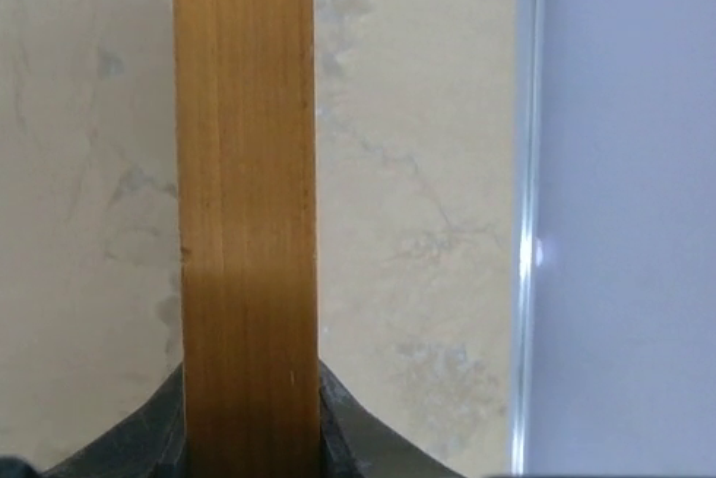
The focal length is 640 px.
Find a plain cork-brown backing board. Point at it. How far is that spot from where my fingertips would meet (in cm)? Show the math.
Where the fingertips would meet: at (258, 374), depth: about 14.8 cm
Plain cork-brown backing board: at (243, 3), depth: about 9.4 cm
Ahead = object depth - fingertip depth = 9.4 - 14.8 = -5.4 cm
Right of the fingertips: about -0.2 cm
Down from the fingertips: about -6.5 cm
Straight-line distance = sqrt(ahead^2 + right^2 + down^2) = sqrt((-5.4)^2 + (-0.2)^2 + (-6.5)^2) = 8.5 cm
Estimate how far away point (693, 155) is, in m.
0.475
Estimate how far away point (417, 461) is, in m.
0.087
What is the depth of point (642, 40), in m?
0.506
